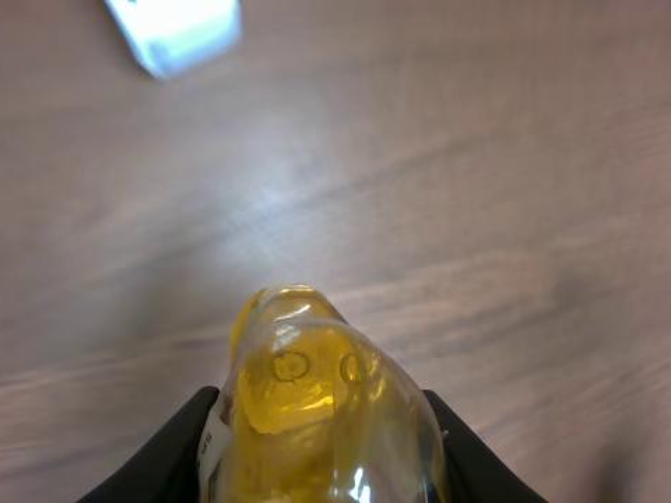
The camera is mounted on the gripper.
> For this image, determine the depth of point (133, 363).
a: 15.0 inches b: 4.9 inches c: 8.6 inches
a
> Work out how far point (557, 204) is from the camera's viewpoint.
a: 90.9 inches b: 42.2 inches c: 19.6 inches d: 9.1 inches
c
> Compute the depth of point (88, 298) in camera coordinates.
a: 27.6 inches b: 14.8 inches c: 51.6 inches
b
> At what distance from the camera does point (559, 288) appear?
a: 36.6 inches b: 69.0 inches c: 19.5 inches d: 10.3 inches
c
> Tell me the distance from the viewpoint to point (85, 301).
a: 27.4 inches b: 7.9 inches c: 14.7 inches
c
